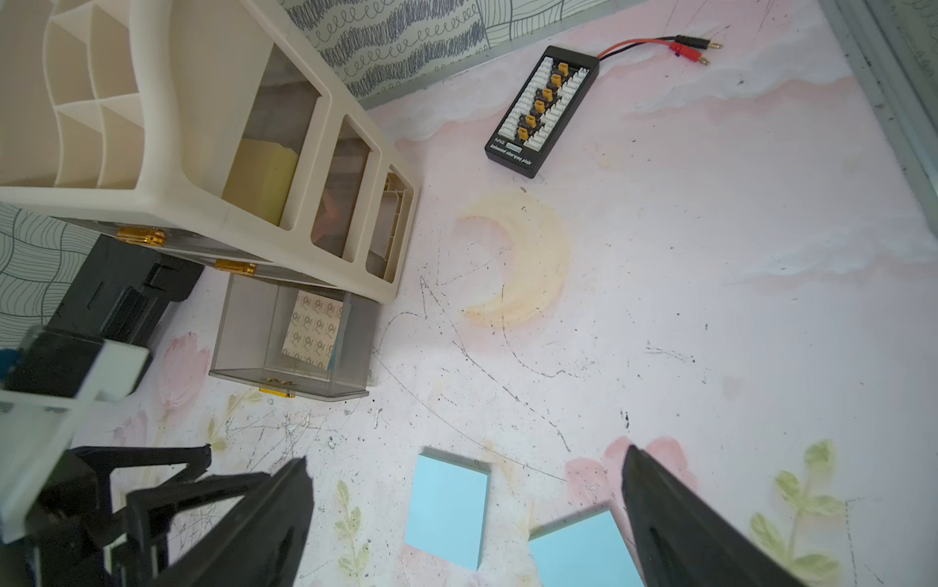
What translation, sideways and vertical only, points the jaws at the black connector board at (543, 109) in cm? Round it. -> right: 9 / up: 9
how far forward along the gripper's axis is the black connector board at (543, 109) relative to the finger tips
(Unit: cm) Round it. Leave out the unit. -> 36
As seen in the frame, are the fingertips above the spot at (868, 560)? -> yes
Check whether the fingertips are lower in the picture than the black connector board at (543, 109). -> yes
